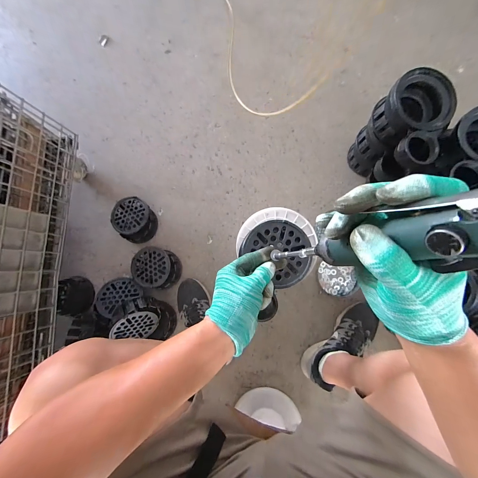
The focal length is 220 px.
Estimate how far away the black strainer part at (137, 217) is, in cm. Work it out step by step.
Edges: (110, 220), (158, 220)
Actual size ≈ 16.7 cm
Apparent size = 158 - 110 = 48 px
Depth = focal length · actual size / apparent size = 220 · 16.7 / 48 = 76.5 cm
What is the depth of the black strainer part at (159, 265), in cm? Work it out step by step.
Edges: (130, 267), (182, 267)
Actual size ≈ 17.5 cm
Apparent size = 182 - 130 = 52 px
Depth = focal length · actual size / apparent size = 220 · 17.5 / 52 = 74.0 cm
